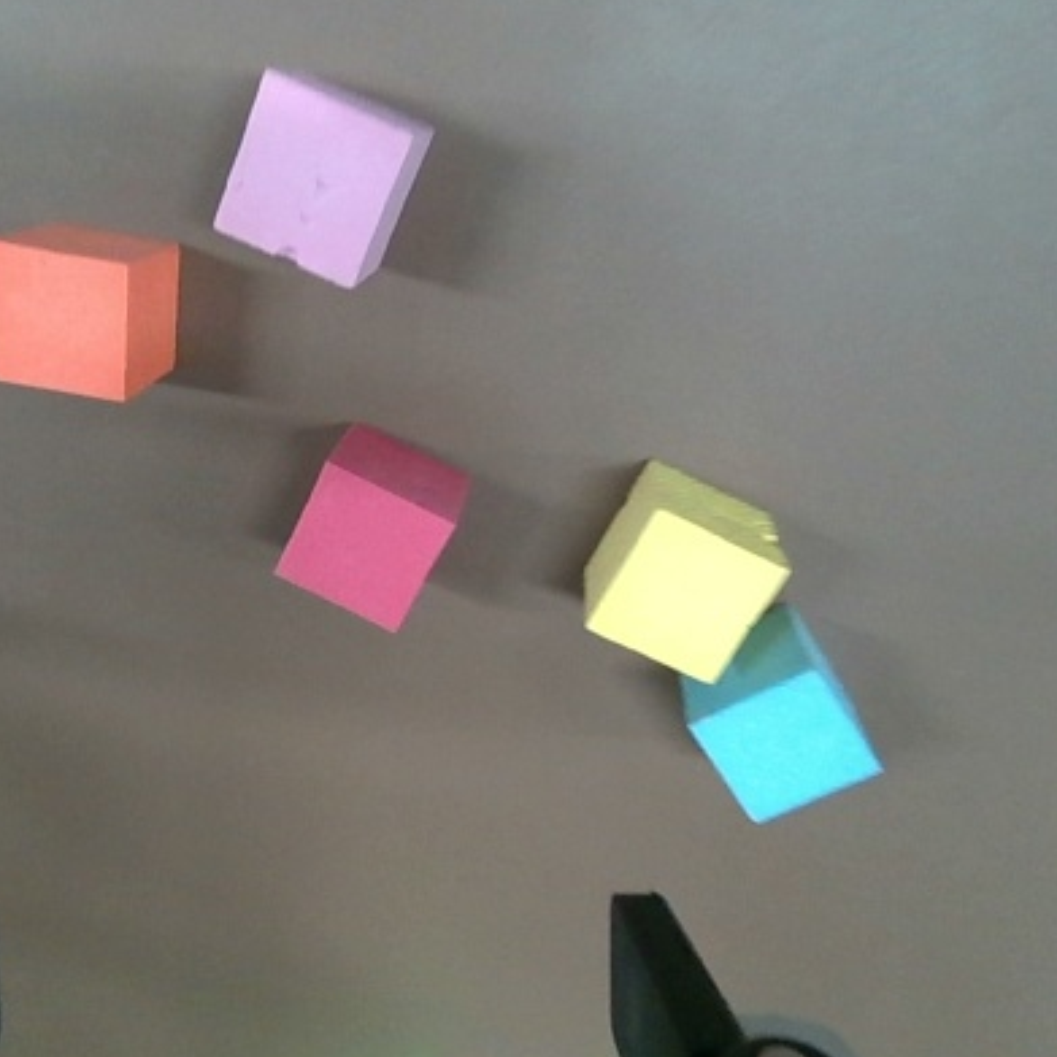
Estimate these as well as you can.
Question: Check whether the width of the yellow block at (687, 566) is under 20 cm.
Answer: yes

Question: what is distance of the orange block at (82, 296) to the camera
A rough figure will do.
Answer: 42 cm

